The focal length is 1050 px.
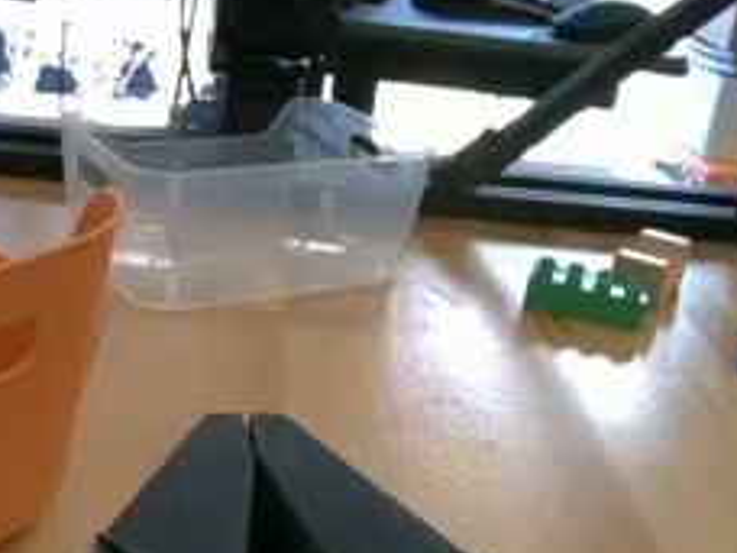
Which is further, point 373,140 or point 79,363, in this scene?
point 373,140

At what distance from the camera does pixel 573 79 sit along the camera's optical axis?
2.527 ft

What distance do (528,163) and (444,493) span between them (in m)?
0.457

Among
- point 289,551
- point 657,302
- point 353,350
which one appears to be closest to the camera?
point 289,551

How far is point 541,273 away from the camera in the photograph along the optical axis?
65.6 centimetres

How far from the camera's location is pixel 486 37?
1143 millimetres

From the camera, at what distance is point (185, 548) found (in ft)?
0.238

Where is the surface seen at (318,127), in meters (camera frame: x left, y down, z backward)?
(0.037, -0.100, -0.716)

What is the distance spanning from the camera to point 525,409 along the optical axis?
53.1cm

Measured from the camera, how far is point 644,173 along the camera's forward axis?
0.887 metres

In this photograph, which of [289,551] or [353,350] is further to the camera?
[353,350]

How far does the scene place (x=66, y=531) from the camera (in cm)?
37.9

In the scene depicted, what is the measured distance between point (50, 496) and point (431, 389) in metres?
0.226

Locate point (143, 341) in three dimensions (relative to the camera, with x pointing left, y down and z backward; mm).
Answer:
(117, 33, -531)

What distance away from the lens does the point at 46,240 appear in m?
0.641

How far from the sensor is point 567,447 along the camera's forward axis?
504 millimetres

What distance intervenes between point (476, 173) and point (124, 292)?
0.312 meters

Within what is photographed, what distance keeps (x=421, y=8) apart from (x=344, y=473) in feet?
1.920

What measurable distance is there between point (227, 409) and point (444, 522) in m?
0.113

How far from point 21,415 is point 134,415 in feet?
0.469

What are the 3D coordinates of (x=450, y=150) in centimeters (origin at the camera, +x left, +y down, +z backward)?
(-5.6, -9.3, -80.3)

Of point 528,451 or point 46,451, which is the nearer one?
point 46,451

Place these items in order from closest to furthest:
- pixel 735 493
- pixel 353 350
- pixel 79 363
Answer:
pixel 79 363
pixel 735 493
pixel 353 350
